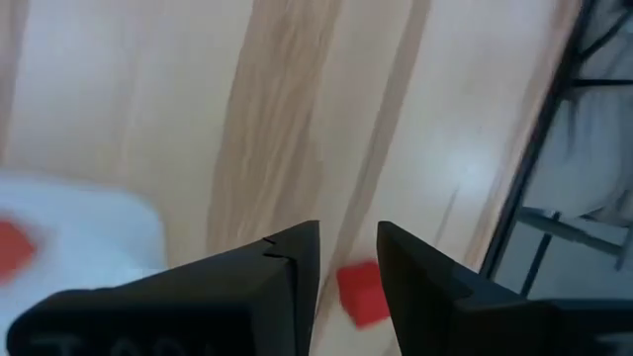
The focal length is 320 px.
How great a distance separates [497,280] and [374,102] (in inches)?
8.56

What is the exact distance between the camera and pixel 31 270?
153 mm

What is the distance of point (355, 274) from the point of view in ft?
0.734

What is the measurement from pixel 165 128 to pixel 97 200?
0.050m

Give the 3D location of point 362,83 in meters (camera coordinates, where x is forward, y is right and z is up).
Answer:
(0.203, 0.027, 0.062)

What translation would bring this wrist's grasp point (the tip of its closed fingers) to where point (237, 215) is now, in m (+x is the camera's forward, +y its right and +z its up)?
(0.081, -0.059, -0.001)

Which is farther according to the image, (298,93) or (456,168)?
(456,168)

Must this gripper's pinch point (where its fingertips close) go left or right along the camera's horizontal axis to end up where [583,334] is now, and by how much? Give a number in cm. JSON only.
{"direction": "right", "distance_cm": 1.9}

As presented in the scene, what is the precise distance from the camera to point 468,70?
9.16 inches

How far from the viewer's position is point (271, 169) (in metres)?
0.193

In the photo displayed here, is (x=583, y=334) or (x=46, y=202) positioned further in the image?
(x=46, y=202)

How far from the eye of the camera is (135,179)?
6.54 inches

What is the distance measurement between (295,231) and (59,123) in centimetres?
13.4

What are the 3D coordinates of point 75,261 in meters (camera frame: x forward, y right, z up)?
(0.160, -0.124, -0.041)

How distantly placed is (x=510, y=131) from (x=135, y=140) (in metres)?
0.272

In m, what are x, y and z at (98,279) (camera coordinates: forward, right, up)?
(0.165, -0.115, -0.051)

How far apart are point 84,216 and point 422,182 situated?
0.691 ft

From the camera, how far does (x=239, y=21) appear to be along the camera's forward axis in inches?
6.65

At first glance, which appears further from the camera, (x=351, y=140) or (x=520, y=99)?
(x=520, y=99)

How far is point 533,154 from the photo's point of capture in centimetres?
27.6

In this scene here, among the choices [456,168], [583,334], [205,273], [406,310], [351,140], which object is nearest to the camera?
[583,334]

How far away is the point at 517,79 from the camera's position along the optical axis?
253 millimetres

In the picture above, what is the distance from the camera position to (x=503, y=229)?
0.282 meters

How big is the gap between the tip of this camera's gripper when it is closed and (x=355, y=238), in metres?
0.119

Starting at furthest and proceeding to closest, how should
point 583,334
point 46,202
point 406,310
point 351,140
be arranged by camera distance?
point 351,140
point 46,202
point 406,310
point 583,334

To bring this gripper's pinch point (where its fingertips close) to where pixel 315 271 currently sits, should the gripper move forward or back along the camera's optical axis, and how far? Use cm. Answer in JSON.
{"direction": "back", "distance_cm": 2.4}

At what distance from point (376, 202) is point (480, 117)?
0.108 metres
